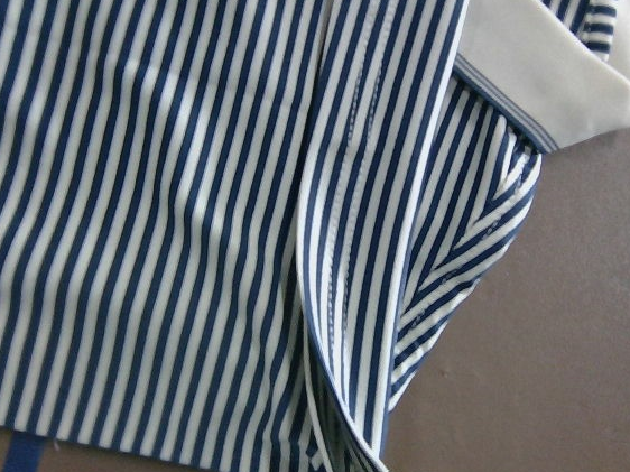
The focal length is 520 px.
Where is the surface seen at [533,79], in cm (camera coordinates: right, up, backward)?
(7.7, 5.5, -17.9)

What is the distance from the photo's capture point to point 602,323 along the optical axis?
194 mm

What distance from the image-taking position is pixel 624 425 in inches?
7.69

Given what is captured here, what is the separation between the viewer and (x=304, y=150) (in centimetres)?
17.4

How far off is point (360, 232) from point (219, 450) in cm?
8.4

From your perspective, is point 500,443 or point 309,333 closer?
point 309,333

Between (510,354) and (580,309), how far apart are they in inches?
1.29

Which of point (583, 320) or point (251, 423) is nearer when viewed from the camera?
point (251, 423)

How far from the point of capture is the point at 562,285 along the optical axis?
0.192 meters

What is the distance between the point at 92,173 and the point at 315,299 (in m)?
0.081

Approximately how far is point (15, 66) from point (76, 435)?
115 mm

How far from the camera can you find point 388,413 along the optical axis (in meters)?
0.173

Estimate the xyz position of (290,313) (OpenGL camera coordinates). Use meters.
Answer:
(-0.008, -0.025, -0.170)

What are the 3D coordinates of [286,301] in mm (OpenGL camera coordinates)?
(-9, -21, -170)

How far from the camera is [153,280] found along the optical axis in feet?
0.543

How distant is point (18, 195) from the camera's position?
0.529 ft

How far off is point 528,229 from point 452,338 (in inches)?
1.95

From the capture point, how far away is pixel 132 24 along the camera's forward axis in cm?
16.5

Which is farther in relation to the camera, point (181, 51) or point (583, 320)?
point (583, 320)

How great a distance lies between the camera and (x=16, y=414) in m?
0.160

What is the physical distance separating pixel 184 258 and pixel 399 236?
0.231 feet
